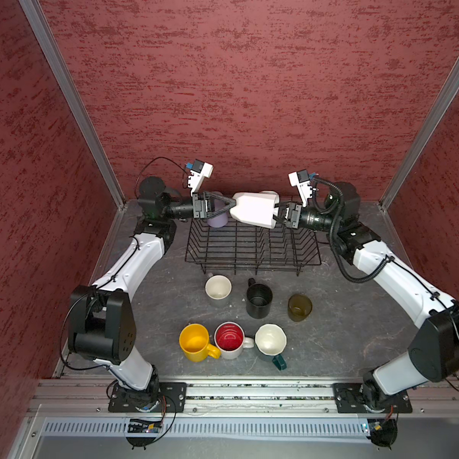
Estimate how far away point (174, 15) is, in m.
0.739
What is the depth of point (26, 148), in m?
0.730
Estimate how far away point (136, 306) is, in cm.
92.5
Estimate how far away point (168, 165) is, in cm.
112.5
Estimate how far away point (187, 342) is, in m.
0.832
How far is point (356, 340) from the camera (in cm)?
86.5
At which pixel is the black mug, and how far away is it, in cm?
(259, 296), 90.9 cm
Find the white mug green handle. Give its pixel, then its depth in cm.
(271, 338), 82.6 cm
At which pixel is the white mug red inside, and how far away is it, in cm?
(230, 338), 85.2 cm
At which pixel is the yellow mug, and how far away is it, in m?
(194, 339), 0.838 m
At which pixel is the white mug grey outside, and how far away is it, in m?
(217, 286), 0.902 m
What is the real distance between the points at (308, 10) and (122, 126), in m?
0.690
